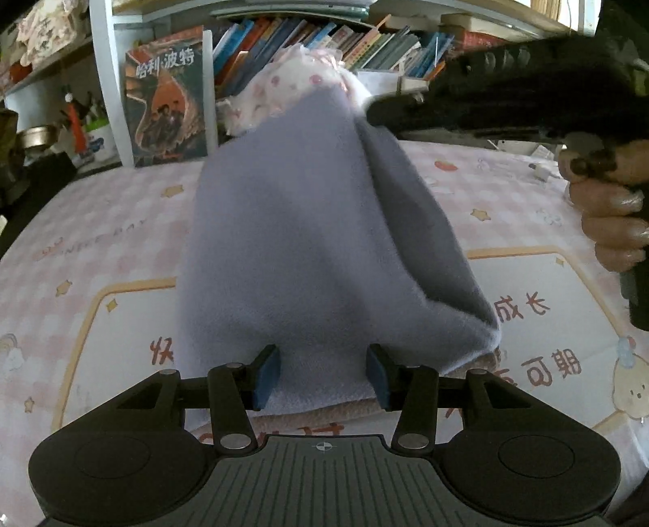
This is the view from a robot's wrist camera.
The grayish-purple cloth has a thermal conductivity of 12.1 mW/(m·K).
For my depth test, please say which of the pink printed table cover at 102,227 and the upright book at 166,101 is the farther object. Reply in plain English. The upright book, by depth.
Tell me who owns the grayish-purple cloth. The photo can't show who owns the cloth.
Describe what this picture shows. A grayish-purple cloth is draped on a table with a pink checked cover, with black gripper jaws in front of it, a hand holding a black device on the right, and shelves of books behind.
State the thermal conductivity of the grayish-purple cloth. The grayish-purple cloth has a thermal conductivity of 12.1 mW/(m·K).
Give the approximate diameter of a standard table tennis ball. About 40 mm
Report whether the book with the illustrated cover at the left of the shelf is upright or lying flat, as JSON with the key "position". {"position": "upright"}
Range to the point at 535,247? [cm] Reply in plain English. It's about 27.7 centimetres away.
